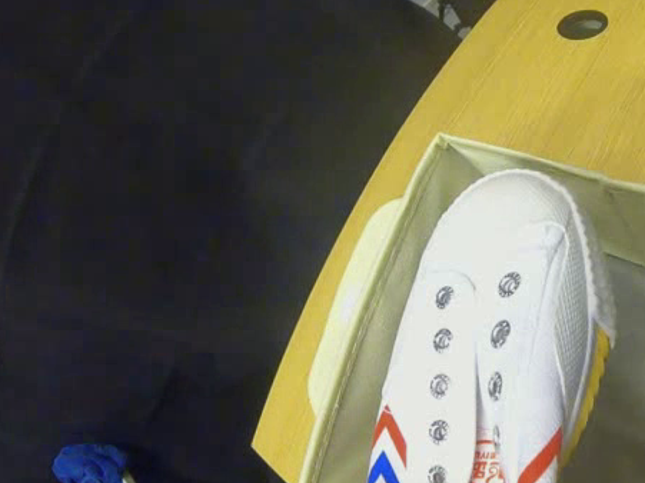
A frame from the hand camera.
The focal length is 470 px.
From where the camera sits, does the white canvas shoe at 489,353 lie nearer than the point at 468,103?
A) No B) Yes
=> B) Yes
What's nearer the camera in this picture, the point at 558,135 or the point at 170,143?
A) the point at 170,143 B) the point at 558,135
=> B) the point at 558,135
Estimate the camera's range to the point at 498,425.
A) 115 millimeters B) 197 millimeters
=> A) 115 millimeters
